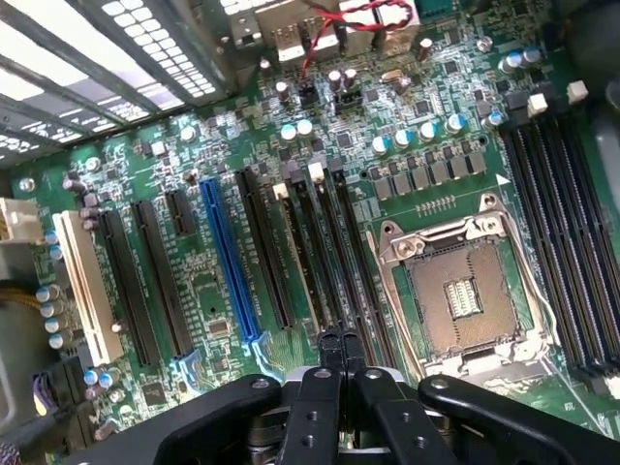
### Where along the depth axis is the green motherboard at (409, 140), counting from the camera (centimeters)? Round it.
20 centimetres, roughly.

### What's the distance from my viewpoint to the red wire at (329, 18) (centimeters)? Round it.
Approximately 19 centimetres.

